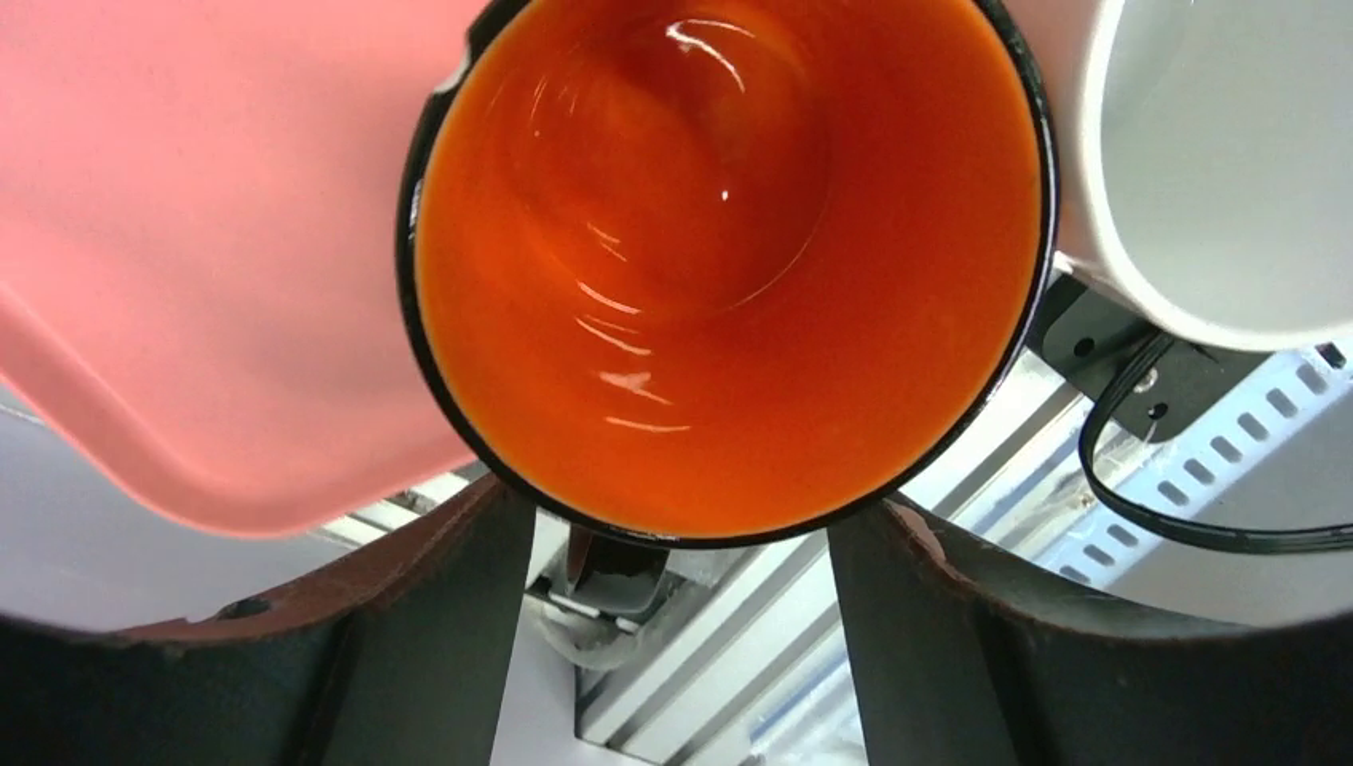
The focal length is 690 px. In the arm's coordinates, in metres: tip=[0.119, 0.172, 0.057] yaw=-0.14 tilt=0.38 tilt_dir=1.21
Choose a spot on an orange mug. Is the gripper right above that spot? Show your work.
Orange mug: pixel (729, 190)
Spot straight below the gripper: (664, 365)
Error right in the image ≈ 0.014 m
Error up in the image ≈ 0.053 m
Image right, in the arm's axes = (cos(yaw), sin(yaw)) = (cos(-0.14), sin(-0.14)) = (0.990, -0.140)
Image up, in the arm's axes = (-sin(yaw), cos(yaw)) = (0.140, 0.990)
Move = error right * image right + error up * image up = 0.014 * (0.990, -0.140) + 0.053 * (0.140, 0.990) = (0.021, 0.051) m
Target = tip + move = (0.119, 0.172) + (0.021, 0.051) = (0.140, 0.223) m
Distance to move = sqrt(0.021^2 + 0.051^2) = 0.055 m
Lined up (within 0.02 m)? 0.055 >= 0.02, so no
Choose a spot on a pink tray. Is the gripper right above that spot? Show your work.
Pink tray: pixel (209, 118)
Spot straight below the gripper: (664, 365)
Error right in the image ≈ -0.098 m
Error up in the image ≈ 0.067 m
Image right, in the arm's axes = (cos(yaw), sin(yaw)) = (cos(-0.14), sin(-0.14)) = (0.990, -0.140)
Image up, in the arm's axes = (-sin(yaw), cos(yaw)) = (0.140, 0.990)
Move = error right * image right + error up * image up = -0.098 * (0.990, -0.140) + 0.067 * (0.140, 0.990) = (-0.088, 0.080) m
Target = tip + move = (0.119, 0.172) + (-0.088, 0.080) = (0.031, 0.252) m
Distance to move = sqrt((-0.088)^2 + 0.080^2) = 0.119 m
Lined up (within 0.02 m)? 0.119 >= 0.02, so no
